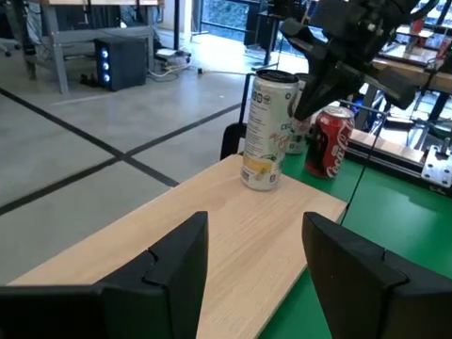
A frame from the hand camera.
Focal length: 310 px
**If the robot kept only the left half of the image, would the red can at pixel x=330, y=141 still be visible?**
no

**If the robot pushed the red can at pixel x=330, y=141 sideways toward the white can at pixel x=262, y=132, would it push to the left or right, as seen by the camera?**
left

